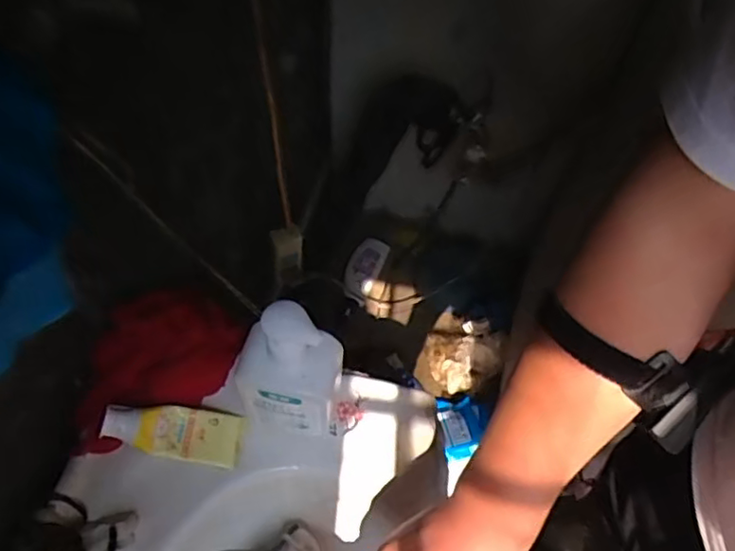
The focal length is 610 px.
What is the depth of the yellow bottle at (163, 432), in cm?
55.2
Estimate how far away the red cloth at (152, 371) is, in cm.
57.5
